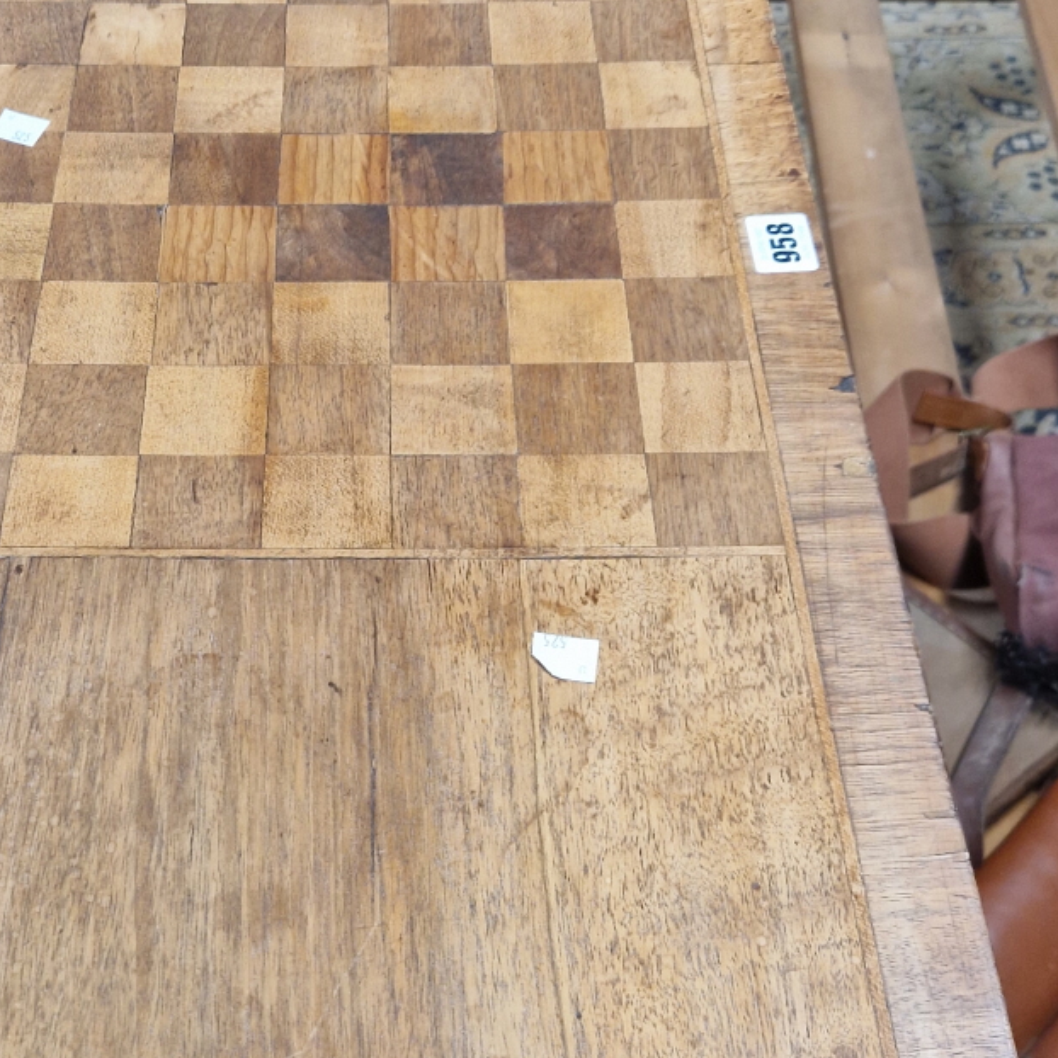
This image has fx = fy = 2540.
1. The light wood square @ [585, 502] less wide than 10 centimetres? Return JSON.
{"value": true}
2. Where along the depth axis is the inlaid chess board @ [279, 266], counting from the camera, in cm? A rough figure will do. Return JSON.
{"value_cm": 97}
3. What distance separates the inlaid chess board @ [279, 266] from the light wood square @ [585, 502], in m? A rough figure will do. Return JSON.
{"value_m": 0.16}
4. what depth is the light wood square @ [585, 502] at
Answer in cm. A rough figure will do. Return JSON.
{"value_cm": 89}
